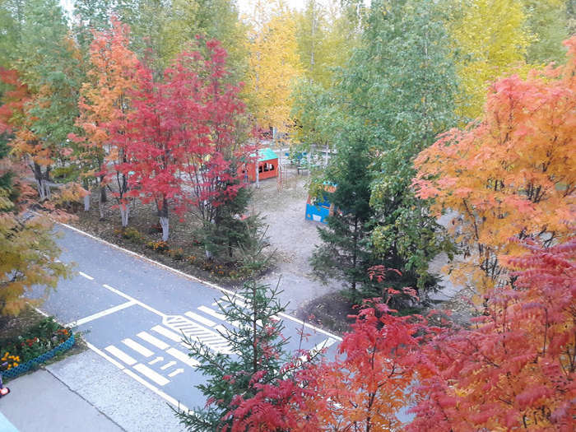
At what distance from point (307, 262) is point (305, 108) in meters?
6.45

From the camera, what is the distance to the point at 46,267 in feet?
35.9

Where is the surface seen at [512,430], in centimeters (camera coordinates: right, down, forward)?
(214, 205, 396)

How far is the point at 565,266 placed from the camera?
4.18 metres

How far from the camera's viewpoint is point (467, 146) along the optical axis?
913 centimetres

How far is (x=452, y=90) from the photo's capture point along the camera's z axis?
11.1 metres

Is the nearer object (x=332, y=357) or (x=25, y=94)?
(x=332, y=357)

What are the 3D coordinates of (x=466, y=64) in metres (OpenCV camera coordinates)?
(6.16, -5.21, 14.26)

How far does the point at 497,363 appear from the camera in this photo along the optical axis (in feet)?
14.3

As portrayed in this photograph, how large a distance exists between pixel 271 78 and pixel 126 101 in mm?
11292

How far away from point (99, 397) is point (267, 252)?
917 cm

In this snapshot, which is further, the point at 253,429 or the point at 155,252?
the point at 155,252

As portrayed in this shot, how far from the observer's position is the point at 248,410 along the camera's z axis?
5367 millimetres

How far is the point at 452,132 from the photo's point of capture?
31.8ft

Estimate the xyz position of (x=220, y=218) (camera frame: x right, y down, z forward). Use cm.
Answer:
(-252, 9, 1537)

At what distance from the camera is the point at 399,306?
11.9 metres

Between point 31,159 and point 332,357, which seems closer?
point 332,357

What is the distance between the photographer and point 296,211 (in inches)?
887

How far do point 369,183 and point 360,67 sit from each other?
5152mm

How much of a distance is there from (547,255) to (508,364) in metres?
1.18

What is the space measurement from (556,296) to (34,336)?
11.6 m

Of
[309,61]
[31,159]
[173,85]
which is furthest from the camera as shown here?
[309,61]

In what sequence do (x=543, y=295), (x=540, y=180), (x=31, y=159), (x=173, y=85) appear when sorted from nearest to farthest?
(x=543, y=295), (x=540, y=180), (x=173, y=85), (x=31, y=159)
